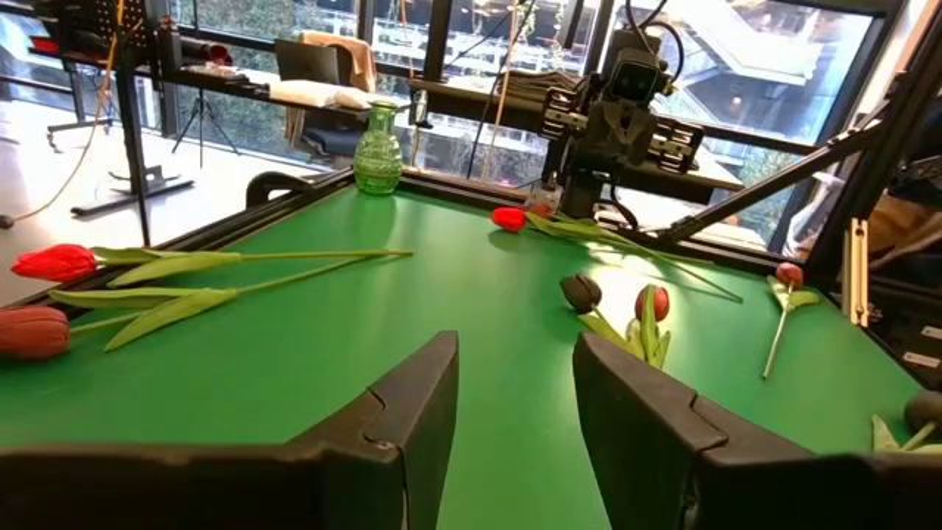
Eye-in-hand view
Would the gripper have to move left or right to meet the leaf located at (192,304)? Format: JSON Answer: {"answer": "left"}
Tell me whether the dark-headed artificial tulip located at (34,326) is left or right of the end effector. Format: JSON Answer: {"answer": "left"}
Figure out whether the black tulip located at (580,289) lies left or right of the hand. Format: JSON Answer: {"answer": "right"}
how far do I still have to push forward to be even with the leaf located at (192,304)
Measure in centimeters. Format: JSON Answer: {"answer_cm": 24}
